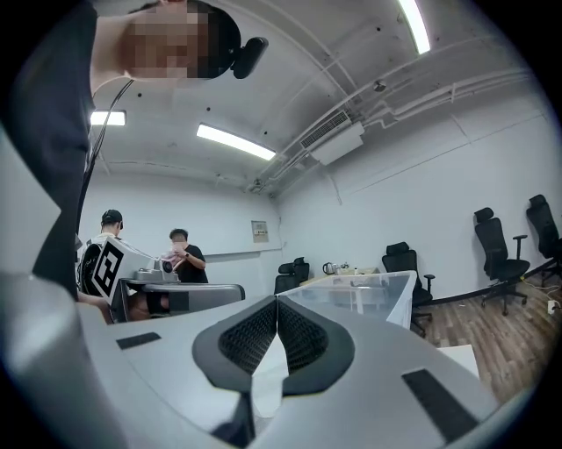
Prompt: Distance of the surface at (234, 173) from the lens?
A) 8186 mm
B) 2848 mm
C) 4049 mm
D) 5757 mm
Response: B)

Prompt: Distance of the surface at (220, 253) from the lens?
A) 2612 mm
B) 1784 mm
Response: A)

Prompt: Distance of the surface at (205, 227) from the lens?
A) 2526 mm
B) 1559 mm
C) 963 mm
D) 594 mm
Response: A)

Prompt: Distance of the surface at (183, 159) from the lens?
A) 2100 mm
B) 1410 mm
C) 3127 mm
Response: A)

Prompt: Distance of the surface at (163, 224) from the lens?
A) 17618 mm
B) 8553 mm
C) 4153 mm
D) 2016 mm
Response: D)

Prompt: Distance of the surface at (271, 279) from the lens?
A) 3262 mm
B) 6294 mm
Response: A)

